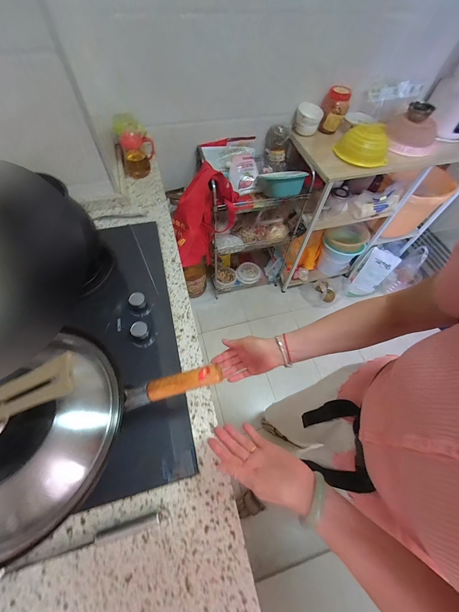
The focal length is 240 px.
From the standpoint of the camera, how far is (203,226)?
3.461 ft

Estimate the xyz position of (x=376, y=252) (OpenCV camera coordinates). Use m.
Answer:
(0.891, -0.326, 1.467)

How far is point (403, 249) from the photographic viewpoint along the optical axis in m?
1.655

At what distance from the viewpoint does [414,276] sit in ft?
5.161

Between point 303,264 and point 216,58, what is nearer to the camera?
point 216,58

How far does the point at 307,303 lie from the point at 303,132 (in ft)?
3.187

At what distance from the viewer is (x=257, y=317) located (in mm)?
1643

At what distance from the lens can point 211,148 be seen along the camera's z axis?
1.081 meters

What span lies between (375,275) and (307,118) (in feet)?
3.122

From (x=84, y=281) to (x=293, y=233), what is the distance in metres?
1.089

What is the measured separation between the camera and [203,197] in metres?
0.966

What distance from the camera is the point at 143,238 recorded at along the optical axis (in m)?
1.062

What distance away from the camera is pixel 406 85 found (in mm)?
1115

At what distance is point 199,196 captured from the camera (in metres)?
0.952

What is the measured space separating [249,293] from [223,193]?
756 millimetres

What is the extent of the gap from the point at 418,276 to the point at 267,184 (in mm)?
1211

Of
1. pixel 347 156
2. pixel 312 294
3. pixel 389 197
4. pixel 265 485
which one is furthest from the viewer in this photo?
pixel 312 294

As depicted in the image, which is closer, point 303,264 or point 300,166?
point 300,166

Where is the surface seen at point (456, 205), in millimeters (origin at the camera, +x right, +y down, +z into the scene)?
(1322, -587, 1410)

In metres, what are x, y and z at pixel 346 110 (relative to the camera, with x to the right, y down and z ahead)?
(0.537, -0.900, 1.114)

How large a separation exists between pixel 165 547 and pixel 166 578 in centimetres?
4.0

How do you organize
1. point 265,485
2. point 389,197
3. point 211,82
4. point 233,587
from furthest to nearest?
point 389,197
point 211,82
point 233,587
point 265,485

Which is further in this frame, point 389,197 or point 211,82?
point 389,197
